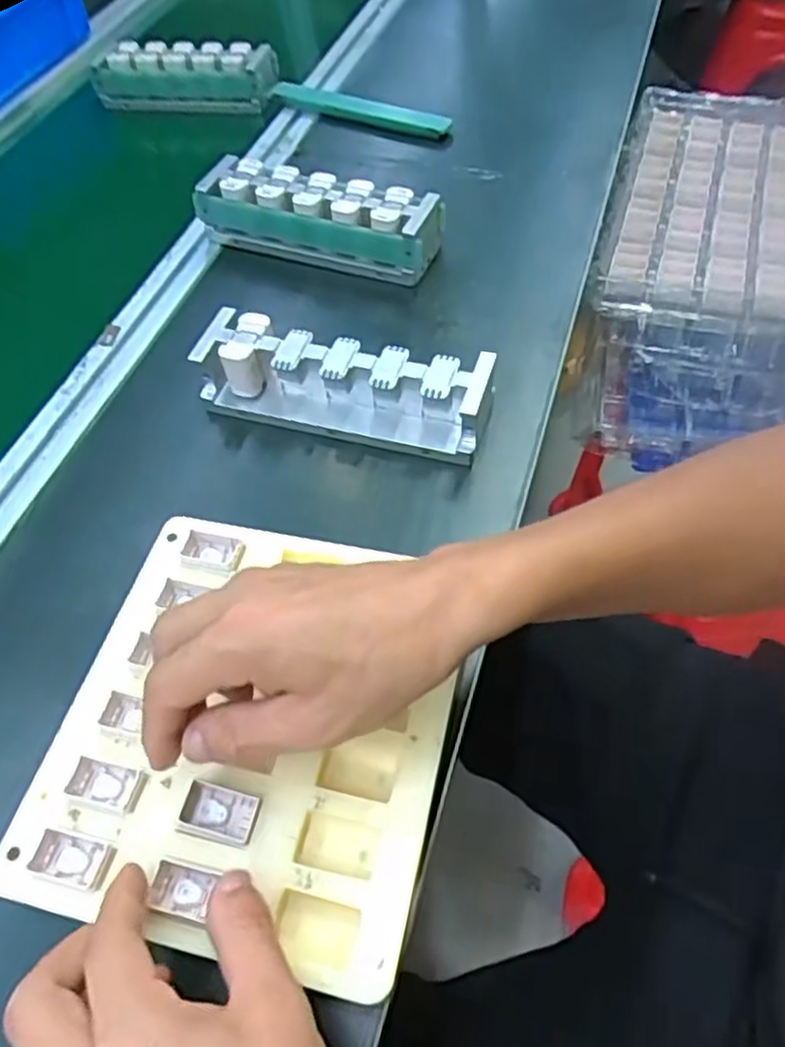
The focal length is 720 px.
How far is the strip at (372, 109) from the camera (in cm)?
70.6
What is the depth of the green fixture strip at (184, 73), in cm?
76.9
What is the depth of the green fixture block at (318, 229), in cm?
57.1
